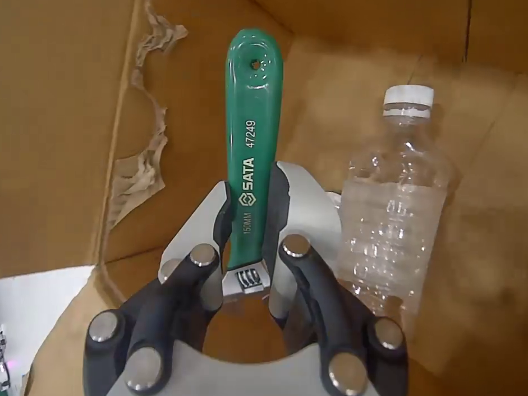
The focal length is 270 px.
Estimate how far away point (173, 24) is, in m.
0.168
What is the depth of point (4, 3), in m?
0.114
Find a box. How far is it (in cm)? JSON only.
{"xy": [69, 35], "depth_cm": 13.7}
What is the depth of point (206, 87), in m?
0.205
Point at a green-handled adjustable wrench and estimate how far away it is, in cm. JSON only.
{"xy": [253, 68], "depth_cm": 9.8}
